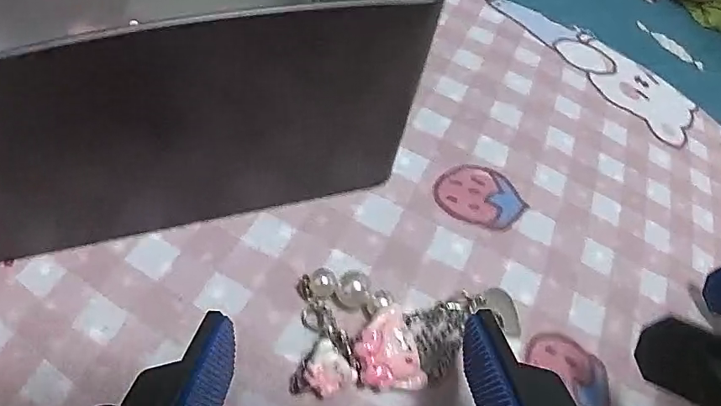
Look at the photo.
The width of the pink cartoon charm located at <385, 347> is 1.4 cm.
Of the metal box located at <138, 59> and the pink cartoon charm located at <385, 347>, the camera is farther from the pink cartoon charm.
The distance from the metal box located at <138, 59> to the pink cartoon charm located at <385, 347> is 8.6 cm.
